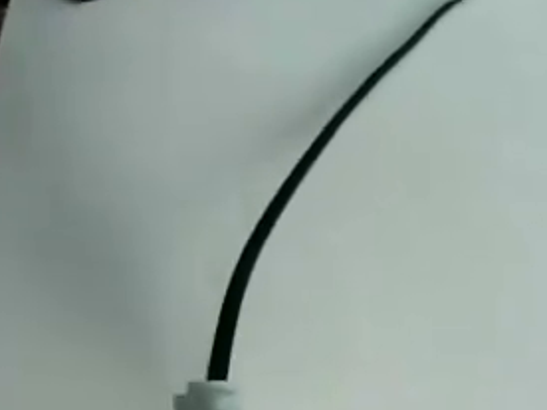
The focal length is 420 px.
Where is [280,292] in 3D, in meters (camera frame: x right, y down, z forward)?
(0.003, 0.035, 0.167)

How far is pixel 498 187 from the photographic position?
19.7cm

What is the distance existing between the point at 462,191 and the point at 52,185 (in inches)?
8.29

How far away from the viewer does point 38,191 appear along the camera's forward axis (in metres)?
0.20

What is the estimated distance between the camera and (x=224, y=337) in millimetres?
139

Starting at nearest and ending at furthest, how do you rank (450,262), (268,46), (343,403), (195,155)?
(343,403) → (450,262) → (195,155) → (268,46)

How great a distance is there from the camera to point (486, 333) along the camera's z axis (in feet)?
0.51

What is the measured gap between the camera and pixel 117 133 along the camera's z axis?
0.22 m

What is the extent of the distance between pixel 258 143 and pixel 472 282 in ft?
0.40

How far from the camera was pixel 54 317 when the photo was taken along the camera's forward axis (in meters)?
0.16

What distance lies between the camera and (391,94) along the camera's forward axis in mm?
232

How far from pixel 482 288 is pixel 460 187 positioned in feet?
0.17

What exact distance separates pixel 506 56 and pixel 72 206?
0.30 metres

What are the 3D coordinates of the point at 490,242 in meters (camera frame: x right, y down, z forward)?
(0.104, 0.015, 0.180)

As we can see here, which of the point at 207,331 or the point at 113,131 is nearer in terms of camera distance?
the point at 207,331

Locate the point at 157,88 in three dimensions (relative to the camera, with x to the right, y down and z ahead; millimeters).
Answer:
(-67, -71, 237)

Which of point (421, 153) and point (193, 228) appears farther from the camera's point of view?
point (421, 153)

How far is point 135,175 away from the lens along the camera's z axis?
20.1cm

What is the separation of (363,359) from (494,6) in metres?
0.32

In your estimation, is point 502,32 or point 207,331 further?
point 502,32

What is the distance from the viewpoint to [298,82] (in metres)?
0.24

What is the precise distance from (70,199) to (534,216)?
238mm

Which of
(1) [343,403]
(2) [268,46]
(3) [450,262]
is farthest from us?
(2) [268,46]
